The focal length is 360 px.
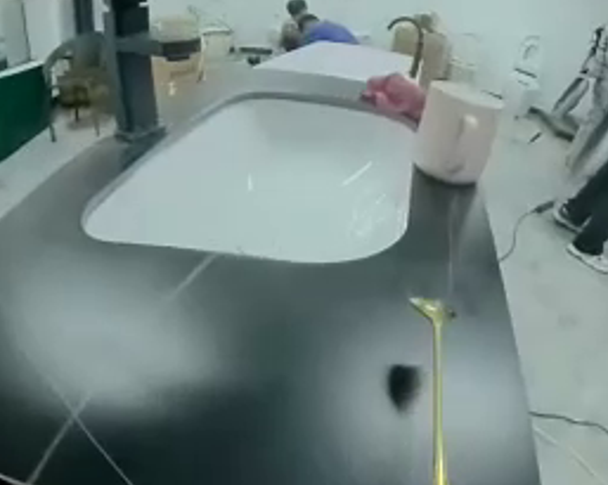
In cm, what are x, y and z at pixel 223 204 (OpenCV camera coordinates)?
(-6.8, -3.3, 33.3)

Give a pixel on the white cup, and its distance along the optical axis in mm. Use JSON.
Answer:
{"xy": [455, 131], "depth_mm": 343}

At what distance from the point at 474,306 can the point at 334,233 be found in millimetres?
126

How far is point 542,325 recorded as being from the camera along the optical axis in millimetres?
1197

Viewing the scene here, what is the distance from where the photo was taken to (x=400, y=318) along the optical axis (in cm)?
22.0

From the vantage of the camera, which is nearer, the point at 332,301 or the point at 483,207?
the point at 332,301

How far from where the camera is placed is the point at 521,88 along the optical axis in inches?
152.96

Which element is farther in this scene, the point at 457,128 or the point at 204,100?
the point at 204,100

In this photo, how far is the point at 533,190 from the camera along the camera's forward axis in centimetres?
226.2

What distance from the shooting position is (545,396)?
92.8 cm

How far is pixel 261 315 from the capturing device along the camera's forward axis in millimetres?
223

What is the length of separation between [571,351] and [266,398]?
1.416 metres

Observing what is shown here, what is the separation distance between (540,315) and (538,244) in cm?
60.2

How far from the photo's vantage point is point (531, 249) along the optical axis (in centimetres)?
163.7

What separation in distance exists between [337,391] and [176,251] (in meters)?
0.162

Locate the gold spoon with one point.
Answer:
[434,427]

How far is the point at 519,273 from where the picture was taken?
146.7 cm

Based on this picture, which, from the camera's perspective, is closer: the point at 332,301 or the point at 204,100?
the point at 332,301

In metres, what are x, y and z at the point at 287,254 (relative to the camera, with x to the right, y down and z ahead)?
(-0.012, 0.008, 0.274)
